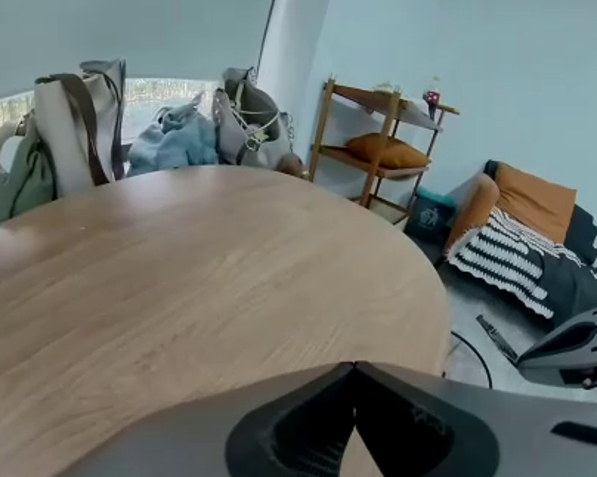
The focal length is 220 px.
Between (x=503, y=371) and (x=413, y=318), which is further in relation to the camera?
(x=503, y=371)

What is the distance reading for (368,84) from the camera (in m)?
0.838

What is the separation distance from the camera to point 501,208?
912 mm

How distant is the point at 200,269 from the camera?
20.1 centimetres

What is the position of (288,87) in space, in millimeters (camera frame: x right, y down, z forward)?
(-50, -493, 677)

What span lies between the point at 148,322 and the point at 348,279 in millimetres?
174

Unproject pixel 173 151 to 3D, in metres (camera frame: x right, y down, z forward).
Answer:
(-0.253, -0.173, 0.427)

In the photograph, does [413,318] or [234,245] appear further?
[234,245]

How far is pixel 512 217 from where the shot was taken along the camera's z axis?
2.856 feet

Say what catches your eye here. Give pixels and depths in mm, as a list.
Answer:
- smooth oval wooden table [175,279]: 186 mm

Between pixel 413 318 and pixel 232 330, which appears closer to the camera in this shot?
pixel 232 330

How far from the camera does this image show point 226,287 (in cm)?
18.7

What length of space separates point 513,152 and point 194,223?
1.688m

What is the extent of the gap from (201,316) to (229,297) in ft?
0.090

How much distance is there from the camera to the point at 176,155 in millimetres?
426

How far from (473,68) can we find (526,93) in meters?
0.371

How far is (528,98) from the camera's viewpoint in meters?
0.791

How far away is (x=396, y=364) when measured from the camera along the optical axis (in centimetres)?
13.8
